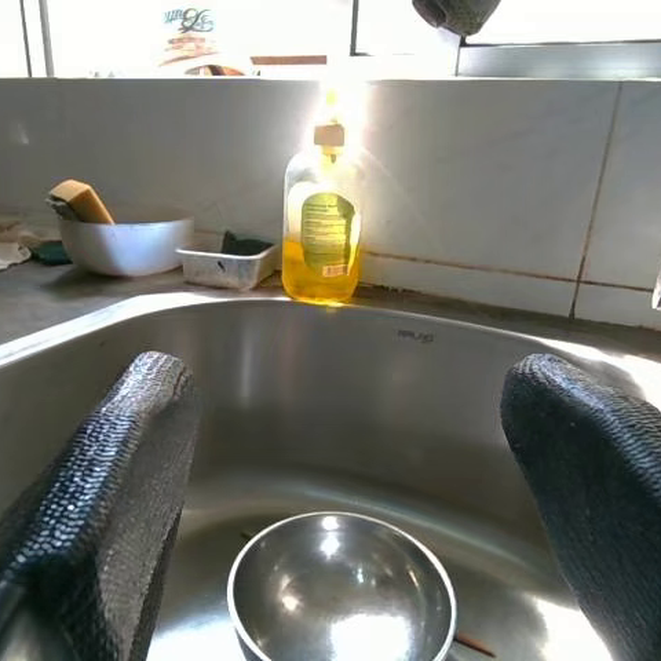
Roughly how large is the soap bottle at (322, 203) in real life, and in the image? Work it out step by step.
Physical span: about 18.7 cm
Edge pixels: (319, 302), (326, 95)
Apparent span = sqrt((326 - 319)^2 + (302 - 95)^2) = 207 px
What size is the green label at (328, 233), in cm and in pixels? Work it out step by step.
Physical span: about 6.9 cm
Edge pixels: (328, 193), (328, 276)
Apparent span = 276 - 193 = 83 px
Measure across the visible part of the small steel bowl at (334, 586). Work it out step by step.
Physical span: about 14.6 cm
Edge pixels: (227, 586), (450, 586)
Apparent span = 450 - 227 = 223 px
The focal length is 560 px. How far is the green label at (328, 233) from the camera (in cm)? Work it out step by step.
Distance = focal length * physical span / apparent span = 560 * 6.9 / 83 = 46.6 cm
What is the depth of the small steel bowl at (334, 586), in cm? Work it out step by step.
Distance = focal length * physical span / apparent span = 560 * 14.6 / 223 = 36.7 cm
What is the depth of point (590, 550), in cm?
7.6
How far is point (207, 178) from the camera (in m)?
0.579
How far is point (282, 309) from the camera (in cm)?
48.5
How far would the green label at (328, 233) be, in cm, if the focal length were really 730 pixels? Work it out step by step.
Distance = focal length * physical span / apparent span = 730 * 6.9 / 83 = 60.7 cm
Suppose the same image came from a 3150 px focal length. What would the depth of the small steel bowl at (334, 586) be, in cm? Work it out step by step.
Distance = focal length * physical span / apparent span = 3150 * 14.6 / 223 = 206.2 cm
